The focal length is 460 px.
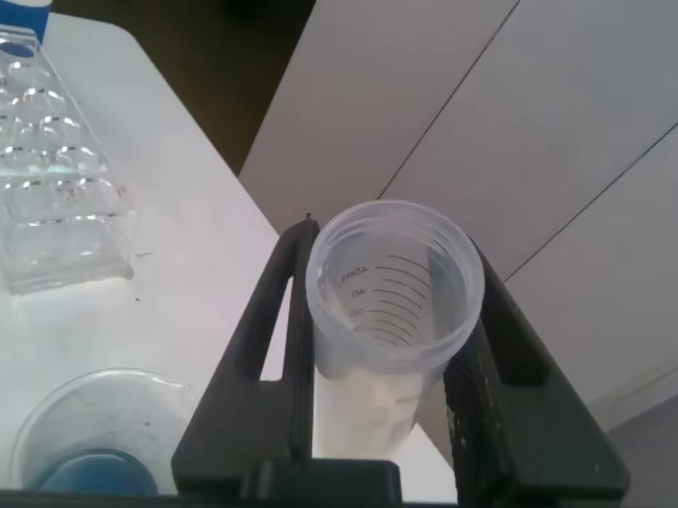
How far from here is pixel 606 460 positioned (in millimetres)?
65

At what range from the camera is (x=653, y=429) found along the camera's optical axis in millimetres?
878

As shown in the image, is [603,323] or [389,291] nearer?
[389,291]

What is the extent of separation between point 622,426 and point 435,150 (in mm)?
733

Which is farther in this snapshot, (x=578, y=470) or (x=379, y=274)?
(x=379, y=274)

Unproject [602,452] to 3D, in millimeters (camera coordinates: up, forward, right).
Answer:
(-29, 66, 38)

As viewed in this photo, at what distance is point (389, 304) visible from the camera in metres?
0.120

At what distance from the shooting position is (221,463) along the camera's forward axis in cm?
6.4

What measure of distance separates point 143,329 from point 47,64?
258 mm

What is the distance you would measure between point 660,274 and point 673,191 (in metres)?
0.156

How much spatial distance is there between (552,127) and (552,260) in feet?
0.916

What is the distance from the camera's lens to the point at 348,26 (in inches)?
44.15

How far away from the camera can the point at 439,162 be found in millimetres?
1151

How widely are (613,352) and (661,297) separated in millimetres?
116

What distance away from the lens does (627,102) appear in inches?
34.10

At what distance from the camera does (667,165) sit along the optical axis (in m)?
0.811

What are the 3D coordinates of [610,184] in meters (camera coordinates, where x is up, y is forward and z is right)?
(0.138, 0.910, 0.539)

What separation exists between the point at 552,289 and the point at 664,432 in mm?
326

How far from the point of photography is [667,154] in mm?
820

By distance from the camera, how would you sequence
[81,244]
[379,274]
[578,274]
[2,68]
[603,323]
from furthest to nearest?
[578,274] → [603,323] → [2,68] → [81,244] → [379,274]

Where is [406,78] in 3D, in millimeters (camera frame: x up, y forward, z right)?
(426, 1117, 162)

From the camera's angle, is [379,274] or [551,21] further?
[551,21]

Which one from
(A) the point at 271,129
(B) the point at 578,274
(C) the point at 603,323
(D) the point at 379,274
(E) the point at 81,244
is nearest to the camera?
(D) the point at 379,274
